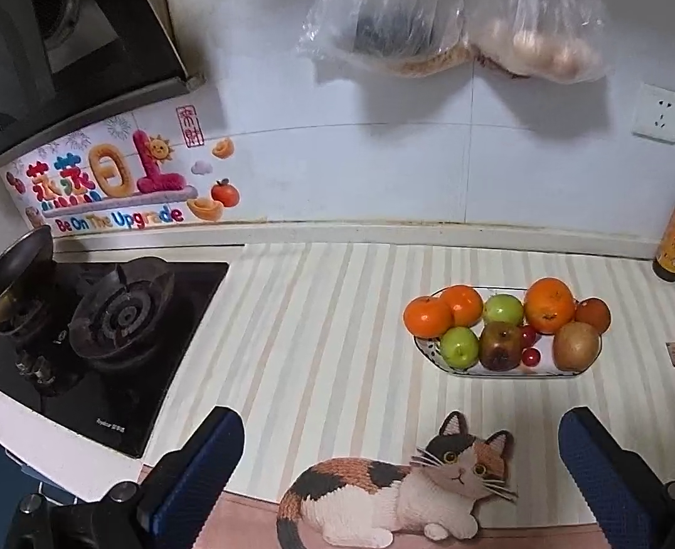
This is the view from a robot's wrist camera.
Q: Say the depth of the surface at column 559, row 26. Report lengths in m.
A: 0.306 m
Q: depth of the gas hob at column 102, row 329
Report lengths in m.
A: 0.629 m
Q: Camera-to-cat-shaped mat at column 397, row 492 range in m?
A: 0.386 m
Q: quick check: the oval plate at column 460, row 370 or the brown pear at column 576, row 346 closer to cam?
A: the brown pear
